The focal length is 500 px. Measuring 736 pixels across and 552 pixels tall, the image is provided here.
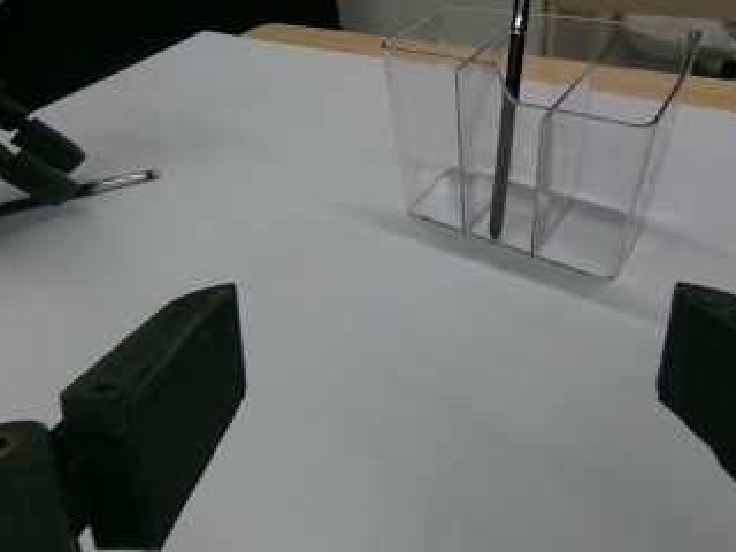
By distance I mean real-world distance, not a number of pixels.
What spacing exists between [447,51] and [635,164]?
12.5cm

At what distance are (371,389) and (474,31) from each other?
19.1 centimetres

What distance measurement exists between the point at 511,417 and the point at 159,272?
21.7 cm

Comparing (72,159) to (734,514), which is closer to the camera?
(734,514)

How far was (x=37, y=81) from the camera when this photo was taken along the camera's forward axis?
116.3cm

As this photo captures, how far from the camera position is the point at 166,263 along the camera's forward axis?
1.013 ft

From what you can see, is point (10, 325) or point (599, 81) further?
point (10, 325)

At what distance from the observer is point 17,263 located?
33.5 centimetres

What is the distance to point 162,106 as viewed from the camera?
1.584ft

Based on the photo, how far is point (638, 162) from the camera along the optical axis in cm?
19.0

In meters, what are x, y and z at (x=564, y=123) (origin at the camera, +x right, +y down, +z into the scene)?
(0.080, -0.062, 0.198)

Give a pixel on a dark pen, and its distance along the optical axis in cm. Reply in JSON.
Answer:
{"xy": [507, 127], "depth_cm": 21.7}

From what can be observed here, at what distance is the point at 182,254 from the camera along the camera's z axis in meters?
0.314

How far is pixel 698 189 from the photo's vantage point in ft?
0.905

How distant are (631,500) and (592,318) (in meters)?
0.083

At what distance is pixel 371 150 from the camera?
14.40 inches

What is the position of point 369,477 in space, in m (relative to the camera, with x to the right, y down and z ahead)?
(0.001, 0.077, 0.192)

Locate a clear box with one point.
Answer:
(596, 173)

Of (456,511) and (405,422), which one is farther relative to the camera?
(405,422)
